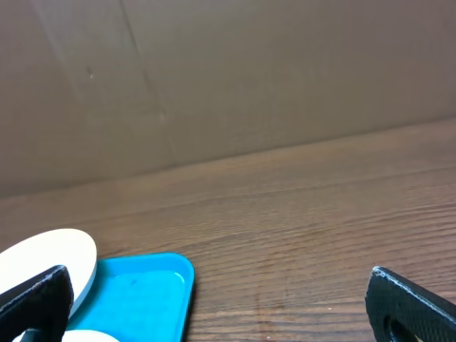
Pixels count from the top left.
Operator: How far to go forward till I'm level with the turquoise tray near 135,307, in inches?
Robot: 6.5 inches
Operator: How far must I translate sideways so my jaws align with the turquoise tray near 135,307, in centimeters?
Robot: 8.9 centimeters left
